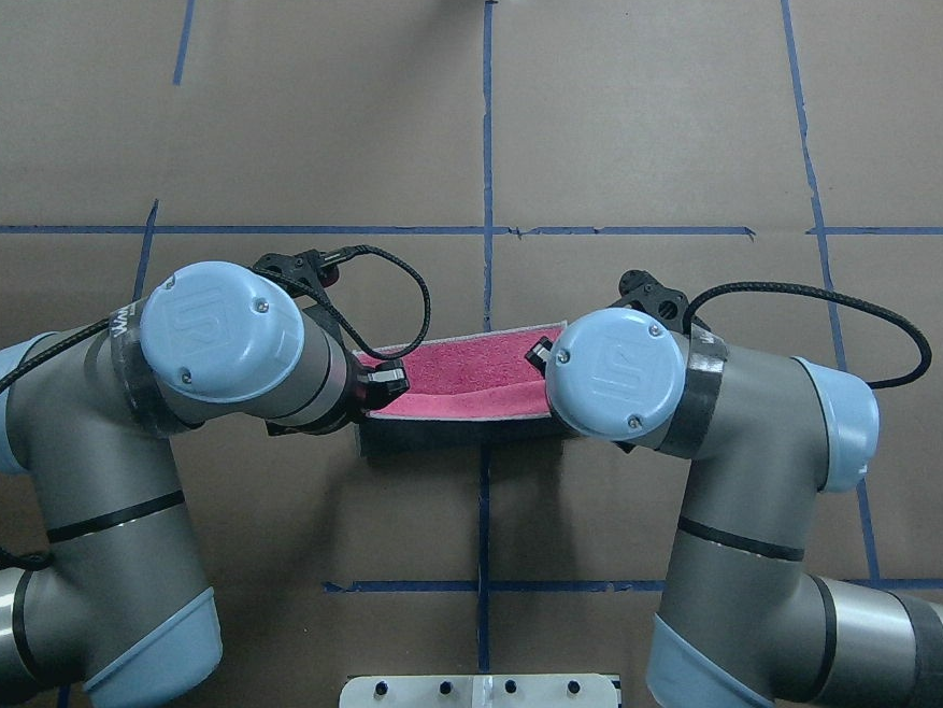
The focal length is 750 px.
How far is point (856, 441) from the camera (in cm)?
43.0
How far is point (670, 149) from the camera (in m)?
0.940
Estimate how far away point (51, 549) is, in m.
0.423
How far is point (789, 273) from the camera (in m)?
0.886
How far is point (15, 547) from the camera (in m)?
0.763
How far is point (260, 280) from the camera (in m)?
0.416
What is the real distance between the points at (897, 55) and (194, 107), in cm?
91.4
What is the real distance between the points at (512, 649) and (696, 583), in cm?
36.0
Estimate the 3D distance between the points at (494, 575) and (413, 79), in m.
0.618
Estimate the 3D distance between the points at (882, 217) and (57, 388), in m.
0.870
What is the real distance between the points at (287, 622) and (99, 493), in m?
0.380
